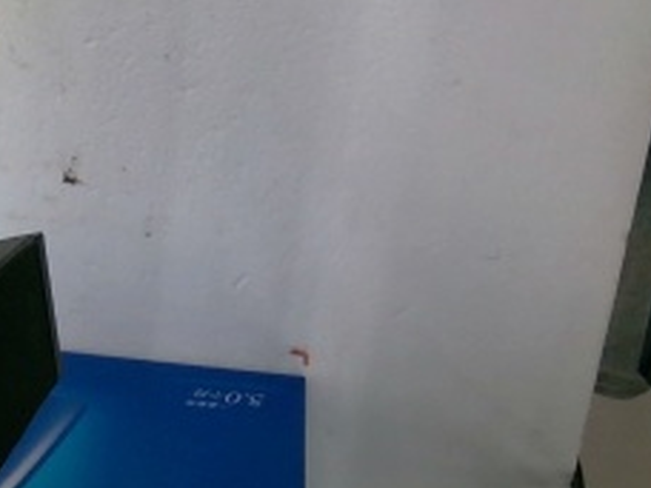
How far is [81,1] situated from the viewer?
25.8 centimetres

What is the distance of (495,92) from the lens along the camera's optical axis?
0.900ft

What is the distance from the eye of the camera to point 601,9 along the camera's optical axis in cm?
26.7

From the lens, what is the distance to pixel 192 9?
0.261 meters

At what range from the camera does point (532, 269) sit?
295 millimetres

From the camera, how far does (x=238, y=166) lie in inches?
10.94

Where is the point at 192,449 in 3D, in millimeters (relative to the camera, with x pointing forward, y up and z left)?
(233, -78, 51)

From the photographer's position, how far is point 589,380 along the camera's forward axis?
0.311 metres

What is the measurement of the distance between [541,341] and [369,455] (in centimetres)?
10.2

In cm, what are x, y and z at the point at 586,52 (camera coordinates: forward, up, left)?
(27.2, 8.2, -11.2)

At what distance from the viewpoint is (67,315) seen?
292 millimetres

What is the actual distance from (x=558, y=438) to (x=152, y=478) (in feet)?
0.677

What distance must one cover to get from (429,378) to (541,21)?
0.559 feet

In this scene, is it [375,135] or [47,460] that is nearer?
[47,460]

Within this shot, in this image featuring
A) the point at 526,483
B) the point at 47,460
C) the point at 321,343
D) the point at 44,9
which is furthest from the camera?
the point at 526,483

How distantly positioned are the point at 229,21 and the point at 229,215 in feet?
0.278

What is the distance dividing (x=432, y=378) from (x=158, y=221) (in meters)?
0.152

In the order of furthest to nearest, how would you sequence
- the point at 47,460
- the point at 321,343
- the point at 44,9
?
1. the point at 321,343
2. the point at 44,9
3. the point at 47,460

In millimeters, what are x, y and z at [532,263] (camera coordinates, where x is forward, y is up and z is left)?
(294, -9, -96)

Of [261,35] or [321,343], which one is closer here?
[261,35]

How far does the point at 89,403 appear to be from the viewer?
0.254 metres

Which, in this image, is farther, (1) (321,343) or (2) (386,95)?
(1) (321,343)
